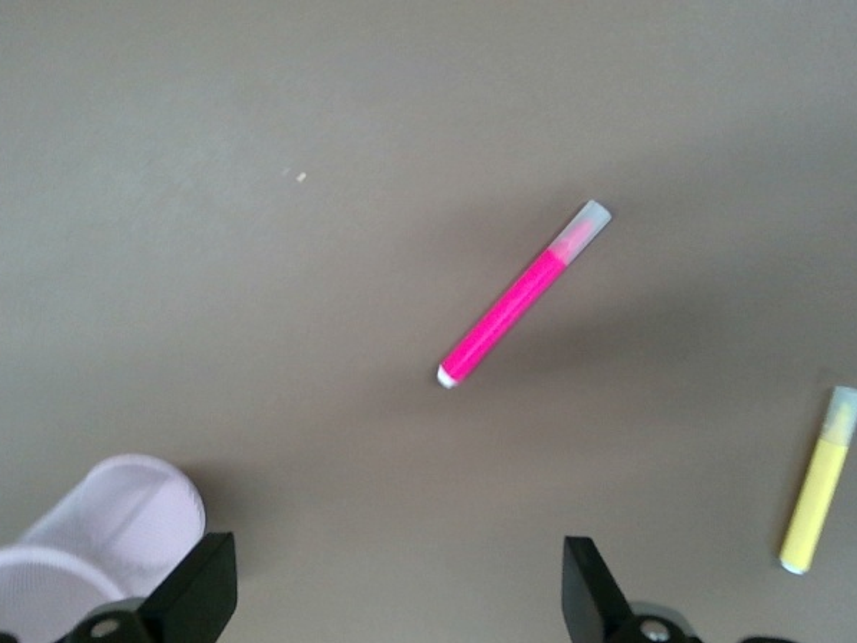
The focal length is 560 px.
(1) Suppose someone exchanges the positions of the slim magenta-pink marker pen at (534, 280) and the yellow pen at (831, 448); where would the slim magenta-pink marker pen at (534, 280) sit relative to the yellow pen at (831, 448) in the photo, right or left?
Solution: Right
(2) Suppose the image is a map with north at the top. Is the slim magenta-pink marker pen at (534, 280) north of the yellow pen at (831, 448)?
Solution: Yes
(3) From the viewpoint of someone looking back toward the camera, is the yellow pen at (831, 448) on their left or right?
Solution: Left
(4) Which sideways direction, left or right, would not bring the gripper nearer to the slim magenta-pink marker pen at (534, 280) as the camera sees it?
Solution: Left
